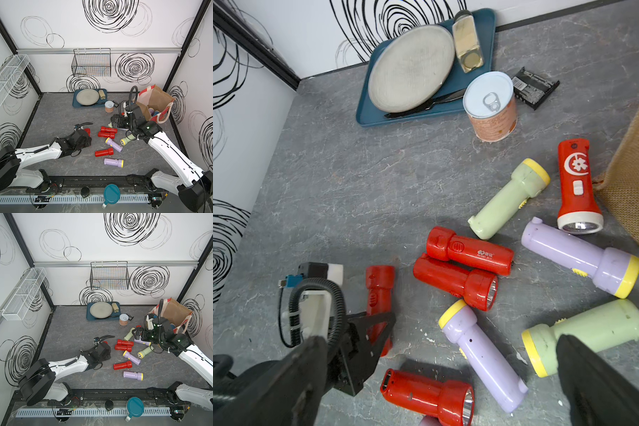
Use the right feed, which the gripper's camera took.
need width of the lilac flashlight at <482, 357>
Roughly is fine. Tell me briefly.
Approximately 36 mm.
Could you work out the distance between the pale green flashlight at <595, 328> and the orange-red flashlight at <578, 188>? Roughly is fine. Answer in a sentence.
I get 147 mm.
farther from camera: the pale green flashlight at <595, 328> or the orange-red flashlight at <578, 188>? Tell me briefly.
Probably the orange-red flashlight.
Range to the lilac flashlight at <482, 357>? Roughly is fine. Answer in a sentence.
I'd say 282 mm.
